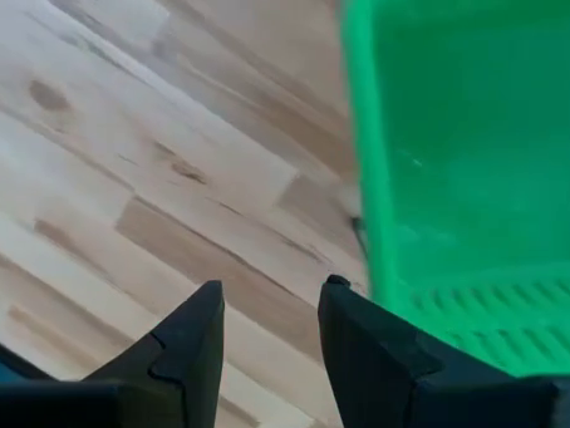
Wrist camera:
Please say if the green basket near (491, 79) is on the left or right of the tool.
right
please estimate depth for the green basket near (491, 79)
27.6 centimeters
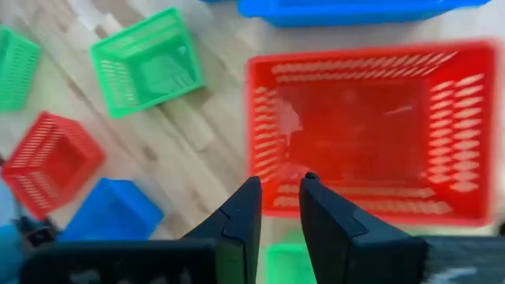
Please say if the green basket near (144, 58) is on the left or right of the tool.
left
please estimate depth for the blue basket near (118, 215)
45.0 centimeters
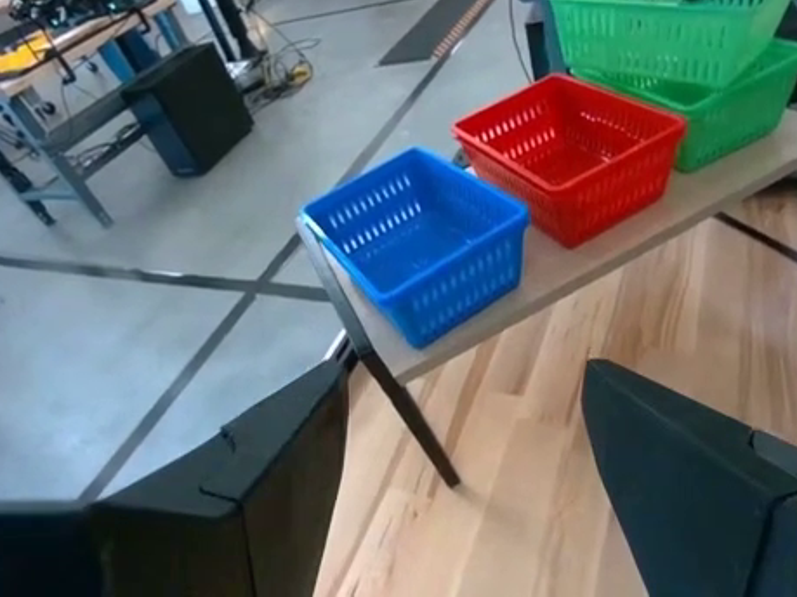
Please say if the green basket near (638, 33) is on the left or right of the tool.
right
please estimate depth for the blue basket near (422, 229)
46.6 centimeters
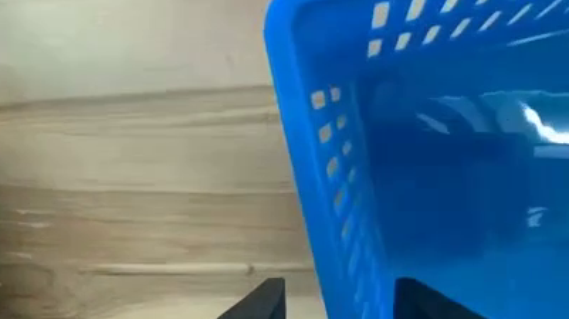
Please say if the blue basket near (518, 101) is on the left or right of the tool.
right
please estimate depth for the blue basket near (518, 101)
13.0 centimeters
